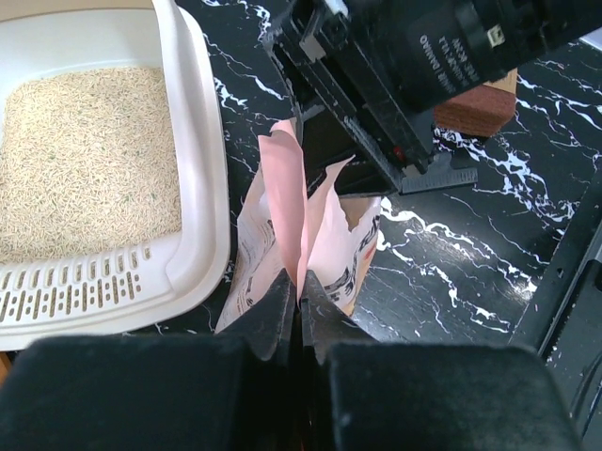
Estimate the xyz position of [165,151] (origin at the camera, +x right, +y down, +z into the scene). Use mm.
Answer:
(-165, -93, 438)

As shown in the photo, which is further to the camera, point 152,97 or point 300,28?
point 152,97

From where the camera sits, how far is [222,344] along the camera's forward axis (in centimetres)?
3.4

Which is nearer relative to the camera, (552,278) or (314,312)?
(314,312)

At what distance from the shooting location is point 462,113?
44.1 cm

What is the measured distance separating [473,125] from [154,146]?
39.5 centimetres

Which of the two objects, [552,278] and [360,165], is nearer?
[360,165]

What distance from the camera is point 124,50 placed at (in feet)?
1.48

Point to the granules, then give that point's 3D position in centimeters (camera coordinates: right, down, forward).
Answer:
[85,160], at (-25.2, -8.0, 42.2)

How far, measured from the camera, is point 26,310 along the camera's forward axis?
0.992 feet

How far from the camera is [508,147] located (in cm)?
47.6

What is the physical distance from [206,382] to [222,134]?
1.196ft

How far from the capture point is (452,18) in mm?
136

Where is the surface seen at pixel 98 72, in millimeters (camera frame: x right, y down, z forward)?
(-259, -199, 461)

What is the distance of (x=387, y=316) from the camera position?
1.332 feet

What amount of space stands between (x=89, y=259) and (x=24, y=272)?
0.06 metres

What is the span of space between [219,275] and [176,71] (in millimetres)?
181

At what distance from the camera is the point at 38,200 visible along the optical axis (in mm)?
408
